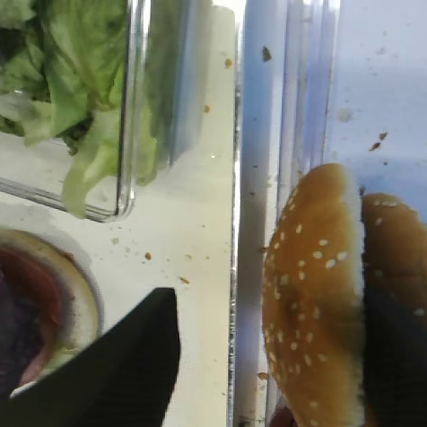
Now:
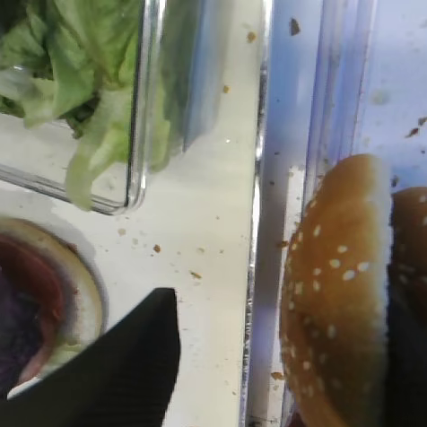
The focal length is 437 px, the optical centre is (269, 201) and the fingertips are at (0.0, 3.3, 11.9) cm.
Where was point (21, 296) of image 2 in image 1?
[21, 301]
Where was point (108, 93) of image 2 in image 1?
[101, 114]
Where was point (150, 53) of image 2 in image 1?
[136, 78]
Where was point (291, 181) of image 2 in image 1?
[269, 192]
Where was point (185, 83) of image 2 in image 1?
[170, 104]
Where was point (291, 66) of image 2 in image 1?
[265, 89]
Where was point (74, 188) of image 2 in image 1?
[70, 199]
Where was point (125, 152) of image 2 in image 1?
[115, 166]
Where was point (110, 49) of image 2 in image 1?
[101, 75]
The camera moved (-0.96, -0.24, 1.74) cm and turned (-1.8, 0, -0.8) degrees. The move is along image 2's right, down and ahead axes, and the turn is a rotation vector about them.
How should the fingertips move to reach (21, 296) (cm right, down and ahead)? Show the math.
In image 1: (21, 301)
Lens distortion: small
Corrected for the turn = (21, 301) rotated by (1.8, 0, 0.8) degrees = (21, 283)
Disparity in y = 283 - 296 = -13 px
Pixels from centre = 283 - 201 = 82 px
Depth = (focal length × move down - pixels from centre × move ahead) / disparity = (437 × (-0.24) - 82 × 1.74) / (-13) = (-104.88 - 142.68) / (-13) = -247.56 / (-13) = 19.0 cm
Right of the camera = (x - centre x) × depth / focal length = (21 - 269) × 19.0 / 437 = -10.8 cm
Down from the camera = (y - centre y) × depth / focal length = (296 - 201) × 19.0 / 437 = 4.1 cm
Offset = (right, down, depth) - fingertips = (-10.8, 4.1, 19.0) - (0.0, 3.3, 11.9) = (-10.8, 0.8, 7.1) cm
Would the fingertips close on that exact spot? no
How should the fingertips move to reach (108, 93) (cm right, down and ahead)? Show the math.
In image 1: (101, 114)
Lens distortion: small
Corrected for the turn = (101, 114) rotated by (1.8, 0, 0.8) degrees = (101, 97)
Disparity in x = 101 - 108 = -7 px, too small to triangulate
Depth ≈ 18.0 cm
Right of the camera = (x - centre x) × depth / focal length = (108 - 269) × 18.0 / 437 = -6.6 cm
Down from the camera = (y - centre y) × depth / focal length = (93 - 201) × 18.0 / 437 = -4.4 cm
Offset = (right, down, depth) - fingertips = (-6.6, -4.4, 18.0) - (0.0, 3.3, 11.9) = (-6.6, -7.7, 6.1) cm
Would the fingertips close on that exact spot? no
